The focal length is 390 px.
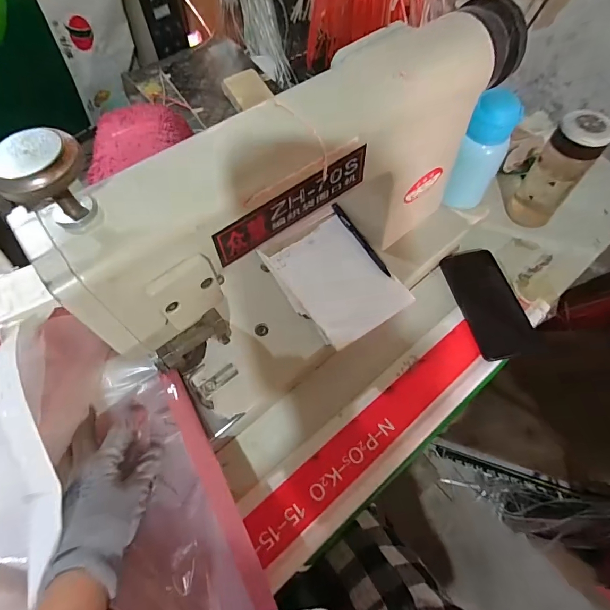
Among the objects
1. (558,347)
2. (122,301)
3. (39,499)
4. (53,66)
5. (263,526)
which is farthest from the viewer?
(53,66)

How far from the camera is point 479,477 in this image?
3.445 ft

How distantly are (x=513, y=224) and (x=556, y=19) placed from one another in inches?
16.70

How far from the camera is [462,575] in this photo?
1006mm

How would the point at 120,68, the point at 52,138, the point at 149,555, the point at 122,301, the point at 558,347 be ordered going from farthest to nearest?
1. the point at 120,68
2. the point at 558,347
3. the point at 149,555
4. the point at 122,301
5. the point at 52,138

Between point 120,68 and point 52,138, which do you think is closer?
point 52,138

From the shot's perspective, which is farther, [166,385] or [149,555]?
[166,385]

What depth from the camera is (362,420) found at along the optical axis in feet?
1.58

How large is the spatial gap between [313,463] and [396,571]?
0.564 feet

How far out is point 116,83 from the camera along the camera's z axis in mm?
1437

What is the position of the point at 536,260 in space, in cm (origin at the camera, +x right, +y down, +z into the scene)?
(35.1, -6.8, 58.7)

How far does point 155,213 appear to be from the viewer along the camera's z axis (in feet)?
0.88

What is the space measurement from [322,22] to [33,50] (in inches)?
37.02

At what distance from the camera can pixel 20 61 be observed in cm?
115.9

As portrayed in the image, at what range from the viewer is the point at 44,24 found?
3.702 feet

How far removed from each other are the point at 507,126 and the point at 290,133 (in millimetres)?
374

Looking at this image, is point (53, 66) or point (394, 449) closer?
point (394, 449)

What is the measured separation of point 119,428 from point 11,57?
4.359ft

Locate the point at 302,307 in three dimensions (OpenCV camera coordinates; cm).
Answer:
(-0.4, 0.3, 50.0)

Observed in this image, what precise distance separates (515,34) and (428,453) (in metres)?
0.99

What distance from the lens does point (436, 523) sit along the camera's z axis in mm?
1036

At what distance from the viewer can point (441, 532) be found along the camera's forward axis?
3.406 feet

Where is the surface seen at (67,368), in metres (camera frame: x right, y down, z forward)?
(-0.255, 0.068, 0.419)
